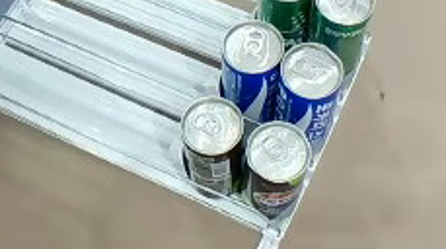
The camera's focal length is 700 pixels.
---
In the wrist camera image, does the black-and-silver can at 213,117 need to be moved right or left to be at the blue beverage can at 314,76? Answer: right
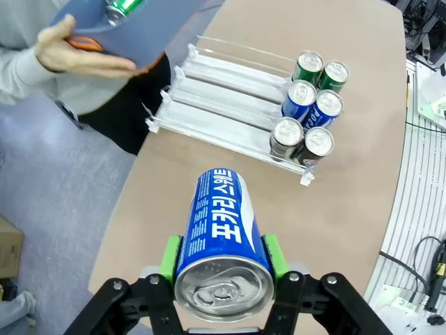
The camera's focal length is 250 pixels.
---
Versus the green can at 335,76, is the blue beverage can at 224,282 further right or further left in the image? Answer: left
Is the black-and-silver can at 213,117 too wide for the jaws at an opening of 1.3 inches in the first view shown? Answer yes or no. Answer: yes
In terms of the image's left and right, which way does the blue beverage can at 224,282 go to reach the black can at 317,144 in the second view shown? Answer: right
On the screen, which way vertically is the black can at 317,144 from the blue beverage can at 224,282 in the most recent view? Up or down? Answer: up
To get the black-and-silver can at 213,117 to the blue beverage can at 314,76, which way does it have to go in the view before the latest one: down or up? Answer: up
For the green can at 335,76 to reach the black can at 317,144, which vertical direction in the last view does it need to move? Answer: down
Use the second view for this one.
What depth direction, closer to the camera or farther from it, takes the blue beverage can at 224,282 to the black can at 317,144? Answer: farther
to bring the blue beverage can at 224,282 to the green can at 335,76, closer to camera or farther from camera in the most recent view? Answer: farther
